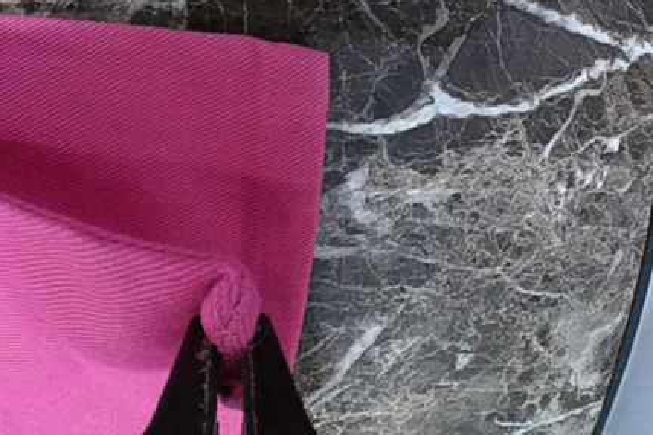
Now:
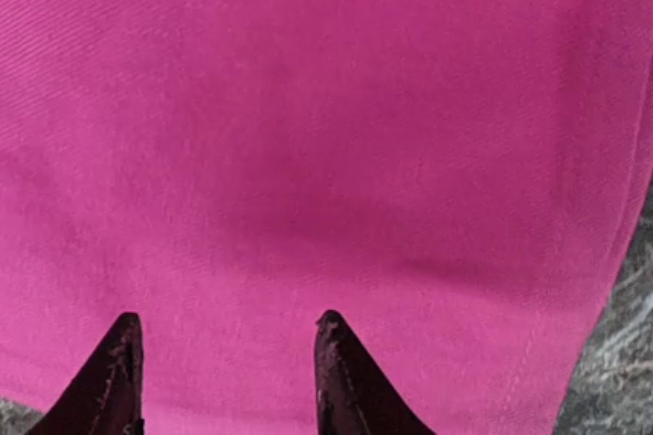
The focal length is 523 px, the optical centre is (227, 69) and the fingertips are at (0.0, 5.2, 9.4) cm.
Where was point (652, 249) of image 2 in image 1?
[329, 326]
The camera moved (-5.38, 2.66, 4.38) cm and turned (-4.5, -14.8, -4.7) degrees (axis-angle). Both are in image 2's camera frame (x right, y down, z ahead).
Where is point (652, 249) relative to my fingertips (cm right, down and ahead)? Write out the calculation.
Same point in image 1: (329, 326)
Lens distortion: too large to triangulate
Depth ~ 11.0 cm
Right of the camera ~ 12.3 cm
Down from the camera ~ 5.2 cm
From the fingertips = (right, down, depth) - fingertips = (12.3, 5.2, 11.0) - (0.0, 5.2, 9.4) = (12.3, 0.0, 1.6) cm
Would the fingertips close on that exact spot? no
